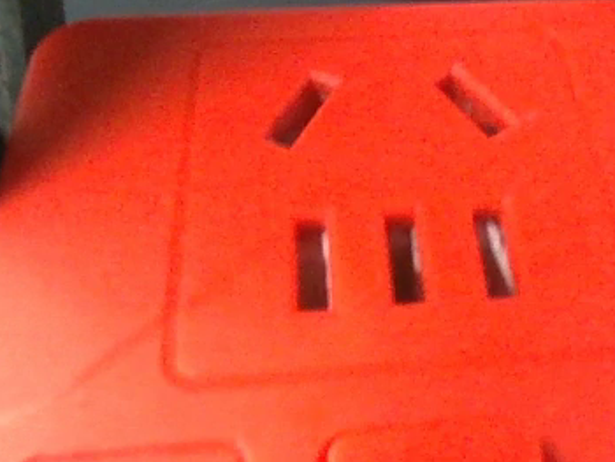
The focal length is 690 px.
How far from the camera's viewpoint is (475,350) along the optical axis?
0.041 meters

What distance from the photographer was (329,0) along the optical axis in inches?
8.64

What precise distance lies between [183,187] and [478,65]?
25 millimetres

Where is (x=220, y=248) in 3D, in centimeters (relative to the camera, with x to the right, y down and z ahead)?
(-0.6, 0.1, 4.7)

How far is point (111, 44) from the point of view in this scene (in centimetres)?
6.0

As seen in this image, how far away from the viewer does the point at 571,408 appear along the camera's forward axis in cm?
3.8

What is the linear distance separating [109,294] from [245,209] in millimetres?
10

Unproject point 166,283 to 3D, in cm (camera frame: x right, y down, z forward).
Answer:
(-0.9, 0.3, 4.6)

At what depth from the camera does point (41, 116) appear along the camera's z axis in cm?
5.6

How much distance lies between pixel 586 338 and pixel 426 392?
11mm

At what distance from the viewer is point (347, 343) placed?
42 mm

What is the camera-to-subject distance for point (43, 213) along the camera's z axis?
0.050m

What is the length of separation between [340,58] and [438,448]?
3.3cm

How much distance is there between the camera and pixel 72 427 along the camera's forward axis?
4.1 centimetres

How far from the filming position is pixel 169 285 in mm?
46

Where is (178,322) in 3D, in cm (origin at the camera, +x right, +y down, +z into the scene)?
(-0.8, 0.6, 4.4)

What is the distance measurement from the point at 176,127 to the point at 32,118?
0.45 inches
